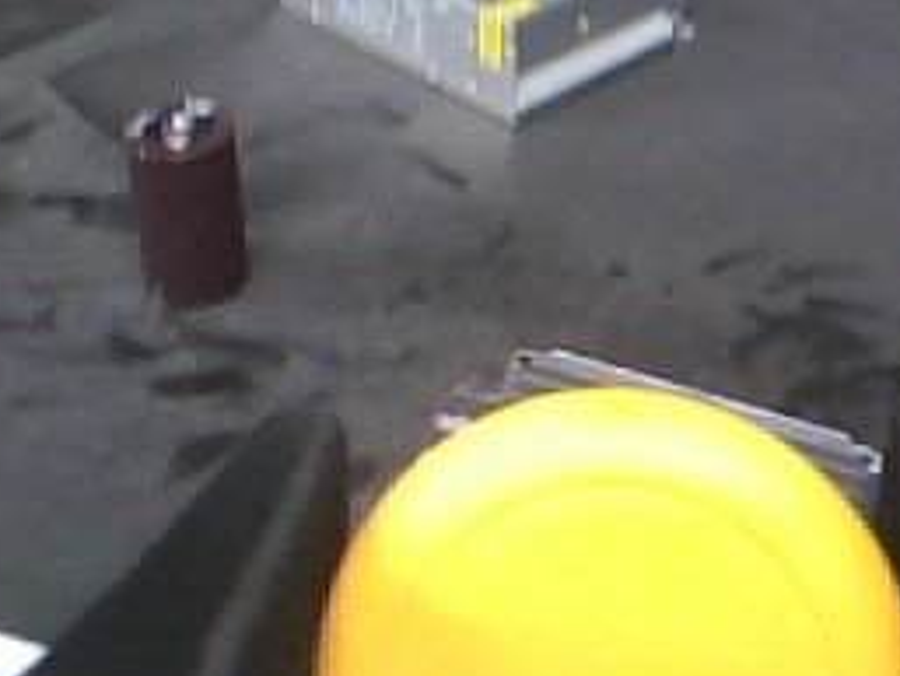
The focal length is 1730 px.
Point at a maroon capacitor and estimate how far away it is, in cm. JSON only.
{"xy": [176, 145], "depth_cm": 47.5}
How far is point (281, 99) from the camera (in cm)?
60.0
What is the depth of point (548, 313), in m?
0.496
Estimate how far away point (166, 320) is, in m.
0.488
